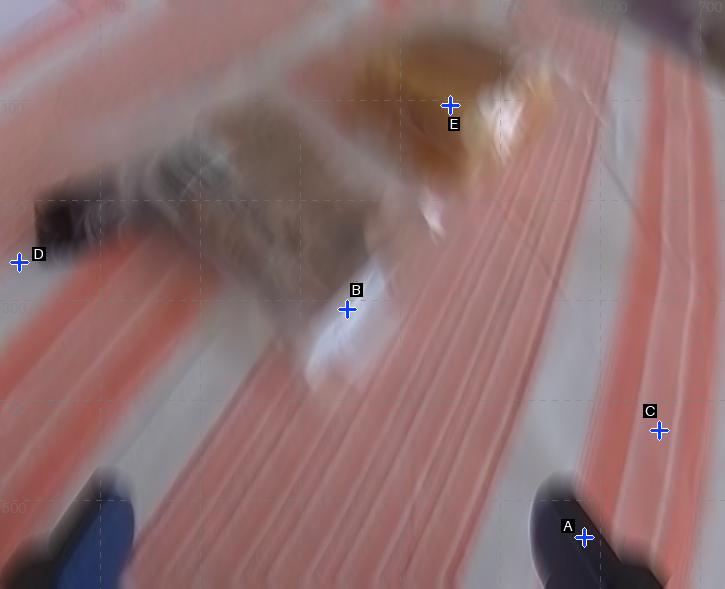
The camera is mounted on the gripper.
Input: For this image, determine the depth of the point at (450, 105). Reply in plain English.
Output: 234 millimeters or so.
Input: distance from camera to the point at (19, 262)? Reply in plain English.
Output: Roughly 203 millimeters from the viewpoint.
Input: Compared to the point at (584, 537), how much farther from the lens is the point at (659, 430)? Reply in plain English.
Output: Roughly 111 millimeters.
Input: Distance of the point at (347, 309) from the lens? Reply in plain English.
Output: That's 193 millimeters.
